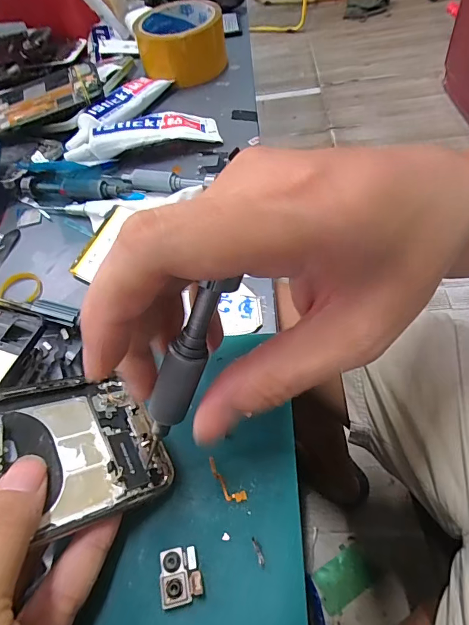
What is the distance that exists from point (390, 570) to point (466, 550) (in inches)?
19.30

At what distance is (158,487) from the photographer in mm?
175

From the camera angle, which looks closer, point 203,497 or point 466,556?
point 203,497

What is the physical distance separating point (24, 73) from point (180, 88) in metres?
0.176

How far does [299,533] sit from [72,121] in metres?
0.391

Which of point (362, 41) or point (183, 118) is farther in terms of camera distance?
point (362, 41)

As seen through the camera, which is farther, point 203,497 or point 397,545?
point 397,545

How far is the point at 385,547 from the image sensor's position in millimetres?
794

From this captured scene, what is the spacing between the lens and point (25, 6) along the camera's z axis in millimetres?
461

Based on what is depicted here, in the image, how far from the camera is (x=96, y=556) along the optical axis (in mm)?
154

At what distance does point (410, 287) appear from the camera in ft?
0.447

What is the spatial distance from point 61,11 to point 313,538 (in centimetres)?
95.4

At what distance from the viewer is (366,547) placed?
793 mm

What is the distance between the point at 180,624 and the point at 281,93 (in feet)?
6.957

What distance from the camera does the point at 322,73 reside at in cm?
193.8

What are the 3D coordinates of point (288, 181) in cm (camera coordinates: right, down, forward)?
(1.6, -3.8, 11.6)

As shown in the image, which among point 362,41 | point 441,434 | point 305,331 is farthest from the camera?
point 362,41

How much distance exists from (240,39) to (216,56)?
0.272 feet

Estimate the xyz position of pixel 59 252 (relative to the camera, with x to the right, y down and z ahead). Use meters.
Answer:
(-0.136, -0.047, 0.308)

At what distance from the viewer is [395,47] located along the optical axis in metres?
1.963

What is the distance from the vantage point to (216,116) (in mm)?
388

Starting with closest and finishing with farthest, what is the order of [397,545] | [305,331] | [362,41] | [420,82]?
[305,331] → [397,545] → [420,82] → [362,41]

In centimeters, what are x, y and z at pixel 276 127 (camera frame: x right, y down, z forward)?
(17.3, -76.1, 163.4)
